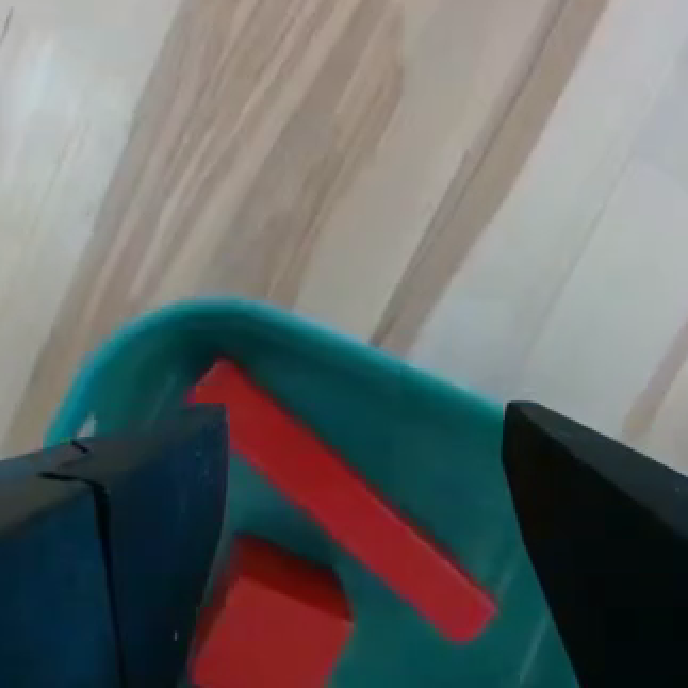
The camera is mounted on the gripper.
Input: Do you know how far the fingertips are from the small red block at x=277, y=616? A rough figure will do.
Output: approximately 8 centimeters
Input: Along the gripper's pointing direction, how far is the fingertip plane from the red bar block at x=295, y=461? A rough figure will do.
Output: approximately 6 centimeters
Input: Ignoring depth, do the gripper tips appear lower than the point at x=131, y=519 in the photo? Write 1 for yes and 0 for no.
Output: 0
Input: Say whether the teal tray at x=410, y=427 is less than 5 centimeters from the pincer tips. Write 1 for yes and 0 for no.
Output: 0
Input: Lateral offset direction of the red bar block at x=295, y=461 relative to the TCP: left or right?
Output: left
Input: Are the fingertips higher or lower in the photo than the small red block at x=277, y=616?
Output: higher
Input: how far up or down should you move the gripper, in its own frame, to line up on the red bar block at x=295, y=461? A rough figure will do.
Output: down: 4 centimeters
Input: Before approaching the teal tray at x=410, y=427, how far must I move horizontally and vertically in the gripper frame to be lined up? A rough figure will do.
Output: right: 2 centimeters, down: 4 centimeters
